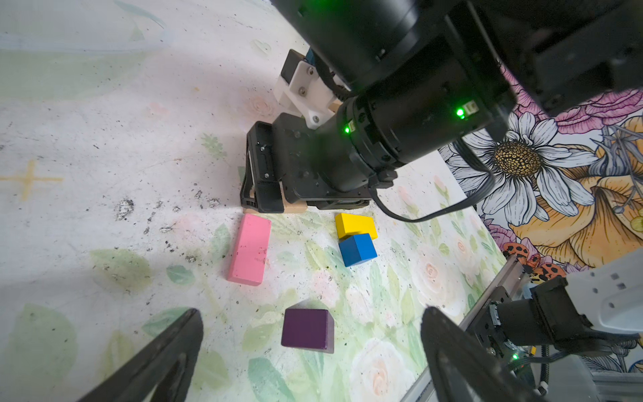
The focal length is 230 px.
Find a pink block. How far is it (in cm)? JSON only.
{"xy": [251, 247], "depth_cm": 21.4}
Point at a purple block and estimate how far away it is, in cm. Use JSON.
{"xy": [309, 325], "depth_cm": 20.4}
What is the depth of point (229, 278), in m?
0.198
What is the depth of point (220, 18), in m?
0.387
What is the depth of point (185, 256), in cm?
19.4
